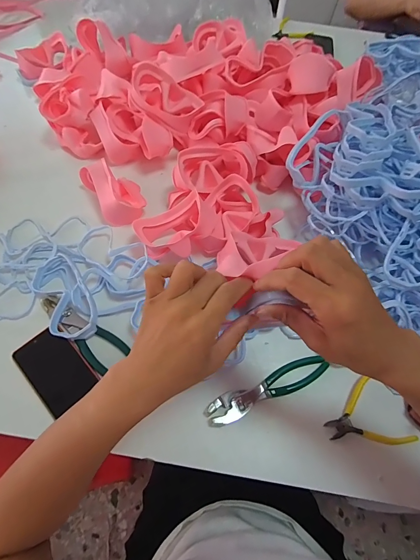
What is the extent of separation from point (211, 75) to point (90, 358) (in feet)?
1.98

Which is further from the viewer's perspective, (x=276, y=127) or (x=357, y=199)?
(x=276, y=127)

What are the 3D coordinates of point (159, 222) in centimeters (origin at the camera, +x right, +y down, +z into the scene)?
(-9.0, -10.2, 55.4)

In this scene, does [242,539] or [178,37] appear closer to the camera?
[242,539]

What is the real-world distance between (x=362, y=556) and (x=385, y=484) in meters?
0.89

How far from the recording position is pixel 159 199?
67.9 cm

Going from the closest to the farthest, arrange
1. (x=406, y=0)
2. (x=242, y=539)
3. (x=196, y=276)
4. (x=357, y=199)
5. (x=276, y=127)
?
(x=196, y=276)
(x=242, y=539)
(x=357, y=199)
(x=276, y=127)
(x=406, y=0)

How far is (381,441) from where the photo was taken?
17.22 inches

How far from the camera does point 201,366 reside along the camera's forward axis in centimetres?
25.8

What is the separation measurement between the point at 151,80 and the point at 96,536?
1292 millimetres

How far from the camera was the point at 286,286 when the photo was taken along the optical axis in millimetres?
239

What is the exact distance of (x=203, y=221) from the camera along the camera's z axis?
513 mm

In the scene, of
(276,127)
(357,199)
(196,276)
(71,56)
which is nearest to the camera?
(196,276)

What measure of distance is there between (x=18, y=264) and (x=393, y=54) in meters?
1.01

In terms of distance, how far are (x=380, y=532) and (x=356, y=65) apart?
4.454 feet

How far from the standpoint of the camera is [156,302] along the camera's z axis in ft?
0.87

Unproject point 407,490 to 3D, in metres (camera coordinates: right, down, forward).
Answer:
(0.268, 0.285, 0.423)

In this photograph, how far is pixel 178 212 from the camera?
0.56 meters

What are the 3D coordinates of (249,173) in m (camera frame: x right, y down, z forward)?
(0.071, -0.192, 0.566)

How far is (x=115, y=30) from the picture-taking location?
2.564ft

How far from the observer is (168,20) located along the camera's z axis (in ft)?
2.69

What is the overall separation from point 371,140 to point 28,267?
61.4 cm

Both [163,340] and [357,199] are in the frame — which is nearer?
[163,340]
